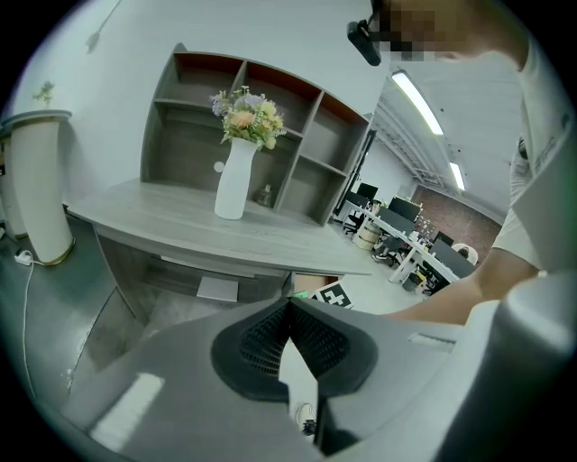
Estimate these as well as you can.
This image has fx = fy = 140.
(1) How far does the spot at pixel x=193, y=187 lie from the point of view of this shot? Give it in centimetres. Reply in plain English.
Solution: The z-distance from the camera to the spot at pixel x=193, y=187 is 53.1 centimetres.
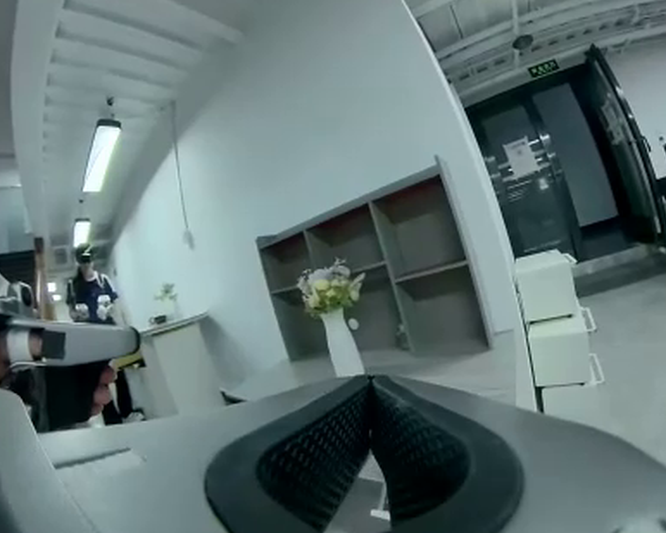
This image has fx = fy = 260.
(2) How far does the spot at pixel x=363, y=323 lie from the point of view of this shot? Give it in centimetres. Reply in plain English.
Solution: The z-distance from the camera to the spot at pixel x=363, y=323 is 106.4 centimetres.
